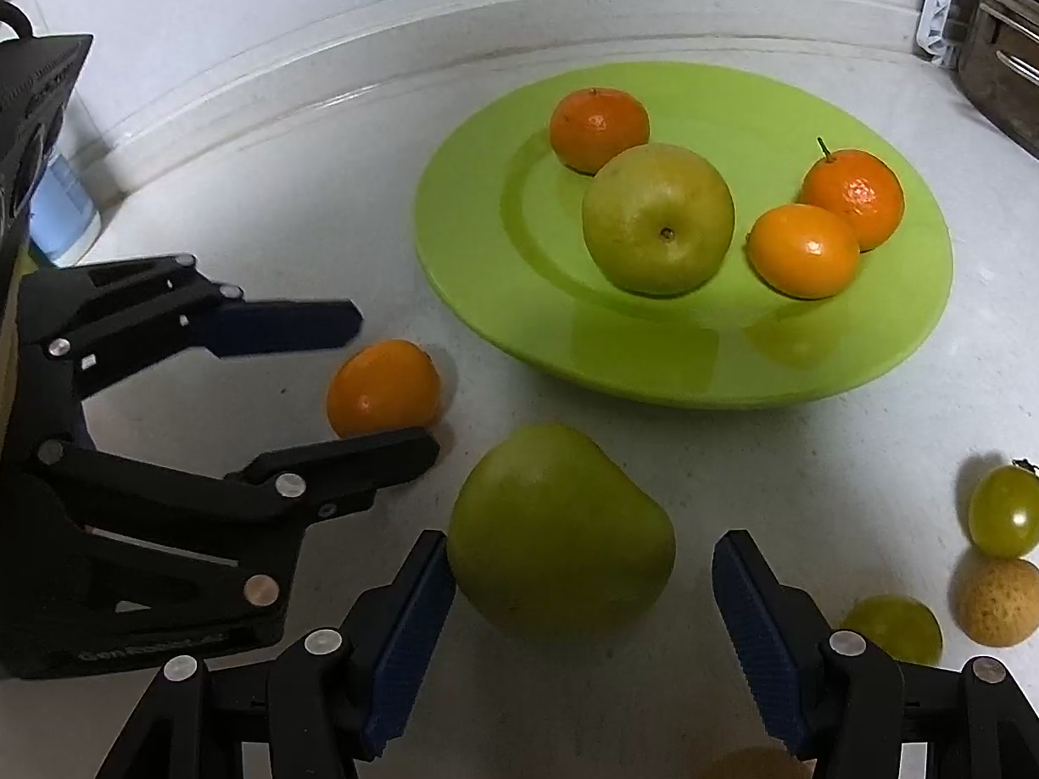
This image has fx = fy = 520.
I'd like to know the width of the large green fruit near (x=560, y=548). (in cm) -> Roughly 4.5 centimeters.
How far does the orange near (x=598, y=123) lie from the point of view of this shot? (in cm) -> The camera is 19.1 centimeters from the orange near (x=598, y=123).
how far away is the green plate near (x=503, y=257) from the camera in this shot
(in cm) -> 17.8 centimeters.
